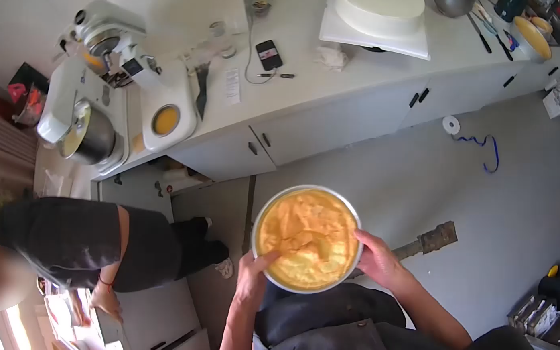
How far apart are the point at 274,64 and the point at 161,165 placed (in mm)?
1011

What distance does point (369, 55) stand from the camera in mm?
821

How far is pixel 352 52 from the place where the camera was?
785mm

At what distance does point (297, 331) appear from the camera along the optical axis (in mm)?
436

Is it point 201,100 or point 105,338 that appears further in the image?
point 201,100

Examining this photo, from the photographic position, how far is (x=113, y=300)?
501 millimetres

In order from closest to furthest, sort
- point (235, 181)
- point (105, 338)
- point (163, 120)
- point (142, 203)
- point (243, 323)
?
point (243, 323) → point (105, 338) → point (163, 120) → point (142, 203) → point (235, 181)

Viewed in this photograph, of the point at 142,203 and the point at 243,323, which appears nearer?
the point at 243,323

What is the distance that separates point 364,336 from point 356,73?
2.738 ft

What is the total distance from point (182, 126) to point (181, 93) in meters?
0.14

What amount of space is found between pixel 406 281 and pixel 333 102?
2.397 feet

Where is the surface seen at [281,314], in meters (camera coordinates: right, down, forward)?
(0.000, 0.325, 0.510)

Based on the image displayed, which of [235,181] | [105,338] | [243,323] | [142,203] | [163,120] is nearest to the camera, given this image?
[243,323]

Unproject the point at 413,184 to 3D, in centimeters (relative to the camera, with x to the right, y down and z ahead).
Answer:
(90.3, 7.4, 150.7)

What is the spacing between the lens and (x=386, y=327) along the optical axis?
0.929ft

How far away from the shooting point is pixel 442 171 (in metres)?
1.43

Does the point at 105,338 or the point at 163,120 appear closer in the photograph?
the point at 105,338

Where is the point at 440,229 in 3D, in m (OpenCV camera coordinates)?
(1.024, 0.362, 1.316)

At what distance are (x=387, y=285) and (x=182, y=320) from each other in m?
1.36

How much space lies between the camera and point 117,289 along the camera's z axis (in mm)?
598

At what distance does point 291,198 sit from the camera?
499 mm

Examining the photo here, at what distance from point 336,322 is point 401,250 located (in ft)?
4.10

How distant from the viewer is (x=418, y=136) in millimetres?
1456
